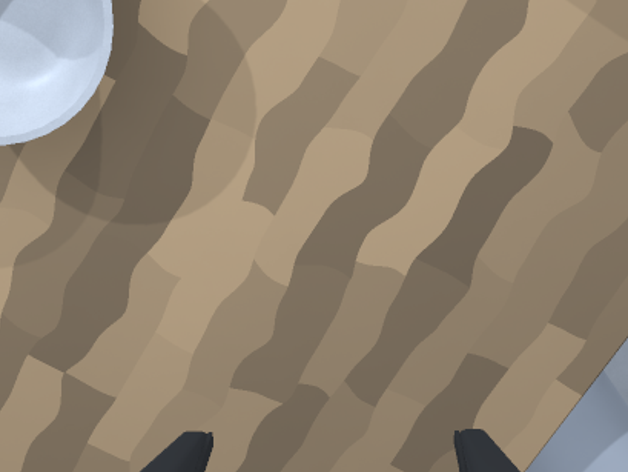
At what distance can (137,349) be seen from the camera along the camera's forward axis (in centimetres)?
30.7

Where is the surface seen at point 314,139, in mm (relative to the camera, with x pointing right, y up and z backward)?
(0, 39, -270)

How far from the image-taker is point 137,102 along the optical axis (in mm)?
269

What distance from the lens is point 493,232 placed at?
0.922ft

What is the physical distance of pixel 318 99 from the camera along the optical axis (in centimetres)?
26.5

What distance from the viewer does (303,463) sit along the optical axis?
324mm

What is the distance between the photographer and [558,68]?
0.256m

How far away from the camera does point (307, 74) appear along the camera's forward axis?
0.858ft

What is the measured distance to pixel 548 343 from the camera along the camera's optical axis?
0.976 feet

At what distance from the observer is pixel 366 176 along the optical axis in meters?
0.275
